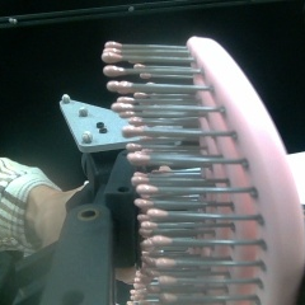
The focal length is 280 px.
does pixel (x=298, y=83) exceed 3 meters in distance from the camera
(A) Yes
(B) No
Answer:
(B) No
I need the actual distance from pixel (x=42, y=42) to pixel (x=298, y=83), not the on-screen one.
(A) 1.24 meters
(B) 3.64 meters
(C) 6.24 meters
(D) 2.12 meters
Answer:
(A) 1.24 meters
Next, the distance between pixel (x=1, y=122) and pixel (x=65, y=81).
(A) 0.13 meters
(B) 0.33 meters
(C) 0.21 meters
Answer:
(B) 0.33 meters
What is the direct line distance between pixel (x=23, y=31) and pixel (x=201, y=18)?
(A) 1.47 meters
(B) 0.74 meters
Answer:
(B) 0.74 meters
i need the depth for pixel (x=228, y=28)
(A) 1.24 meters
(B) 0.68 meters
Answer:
(A) 1.24 meters
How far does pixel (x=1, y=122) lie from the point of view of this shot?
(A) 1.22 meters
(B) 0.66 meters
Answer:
(A) 1.22 meters
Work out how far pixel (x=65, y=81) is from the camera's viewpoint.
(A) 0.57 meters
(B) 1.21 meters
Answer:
(B) 1.21 meters
